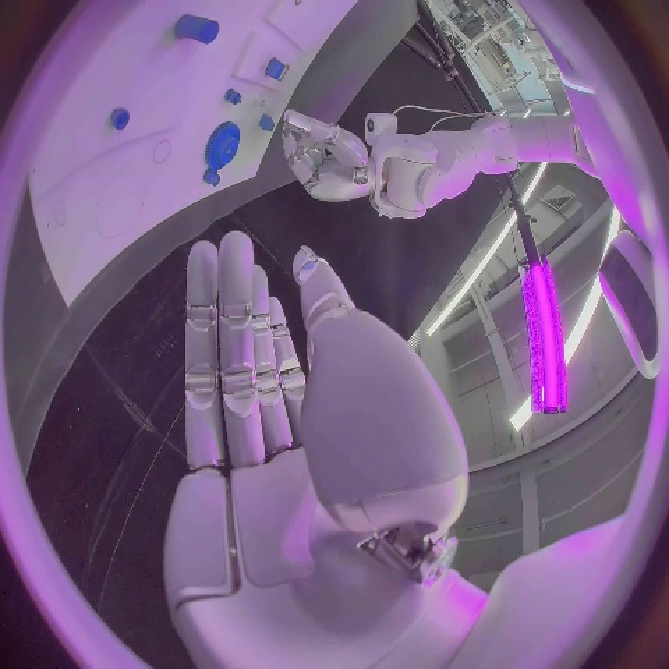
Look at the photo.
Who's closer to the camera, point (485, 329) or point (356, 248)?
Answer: point (356, 248)
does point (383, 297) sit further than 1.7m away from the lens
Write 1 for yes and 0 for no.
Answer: 0
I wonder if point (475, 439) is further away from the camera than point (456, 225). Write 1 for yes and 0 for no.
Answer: 1
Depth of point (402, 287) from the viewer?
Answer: 1.23m
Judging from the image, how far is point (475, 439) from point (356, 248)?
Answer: 2.68m
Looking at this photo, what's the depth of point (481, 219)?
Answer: 0.97m
